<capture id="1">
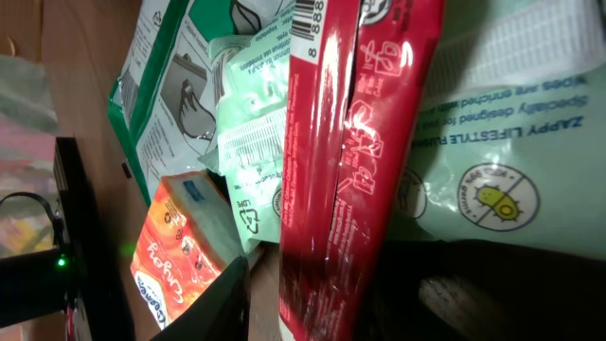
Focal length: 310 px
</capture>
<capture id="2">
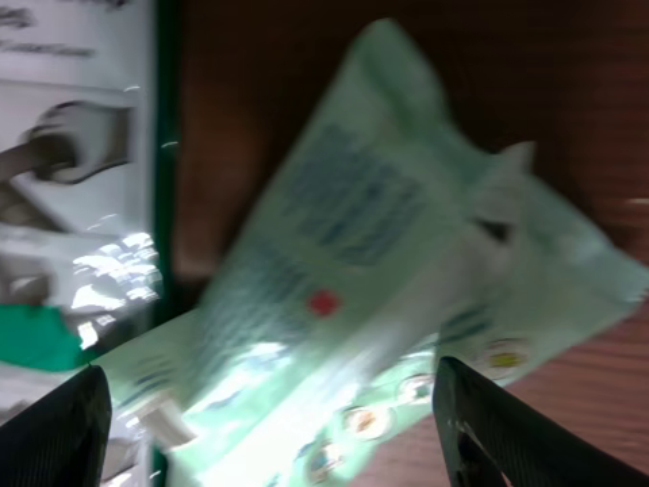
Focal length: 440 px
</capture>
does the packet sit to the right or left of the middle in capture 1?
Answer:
left
